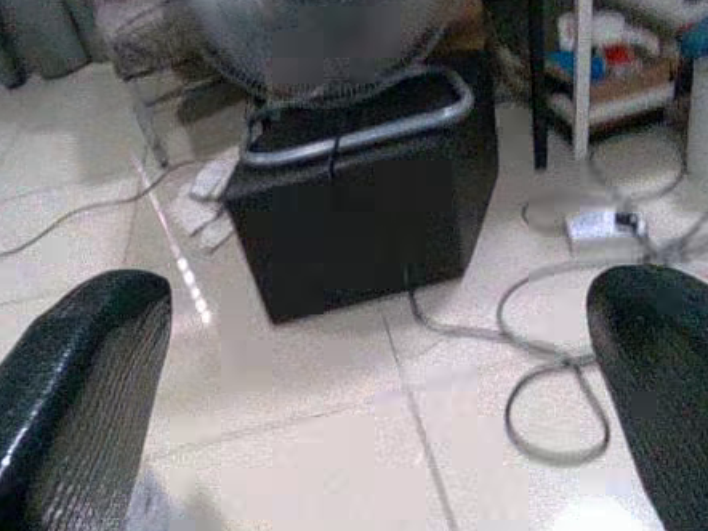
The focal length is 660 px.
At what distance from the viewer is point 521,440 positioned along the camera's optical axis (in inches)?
37.09

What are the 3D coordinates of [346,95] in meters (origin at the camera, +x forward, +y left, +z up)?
(1.047, 0.013, 0.275)

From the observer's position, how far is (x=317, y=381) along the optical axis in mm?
1094

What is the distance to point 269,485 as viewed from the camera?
96.3cm

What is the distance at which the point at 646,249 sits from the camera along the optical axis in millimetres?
1163

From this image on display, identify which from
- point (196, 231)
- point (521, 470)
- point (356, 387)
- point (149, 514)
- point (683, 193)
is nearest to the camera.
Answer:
point (149, 514)

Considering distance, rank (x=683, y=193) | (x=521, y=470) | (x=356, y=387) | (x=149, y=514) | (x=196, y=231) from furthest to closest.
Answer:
(x=196, y=231) → (x=683, y=193) → (x=356, y=387) → (x=521, y=470) → (x=149, y=514)

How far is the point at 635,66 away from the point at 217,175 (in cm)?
93.3

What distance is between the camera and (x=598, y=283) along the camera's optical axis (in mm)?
107

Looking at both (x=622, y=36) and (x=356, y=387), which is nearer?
(x=356, y=387)

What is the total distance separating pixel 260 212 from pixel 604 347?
96.8cm

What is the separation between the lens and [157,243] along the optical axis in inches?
58.78

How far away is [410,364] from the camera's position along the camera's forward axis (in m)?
1.08

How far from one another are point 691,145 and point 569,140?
0.867 feet

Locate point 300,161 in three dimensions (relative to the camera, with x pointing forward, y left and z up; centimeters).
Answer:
(103.7, 8.7, 16.7)

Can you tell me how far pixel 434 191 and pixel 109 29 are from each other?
3.254ft

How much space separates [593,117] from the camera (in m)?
1.35

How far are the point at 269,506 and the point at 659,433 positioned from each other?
3.028 feet

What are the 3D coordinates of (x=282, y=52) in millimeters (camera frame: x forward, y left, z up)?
(991, 111, 329)

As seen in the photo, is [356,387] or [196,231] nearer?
[356,387]

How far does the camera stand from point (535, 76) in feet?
4.28

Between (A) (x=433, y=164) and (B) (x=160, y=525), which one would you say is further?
(A) (x=433, y=164)

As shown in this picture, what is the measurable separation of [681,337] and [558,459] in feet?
2.95
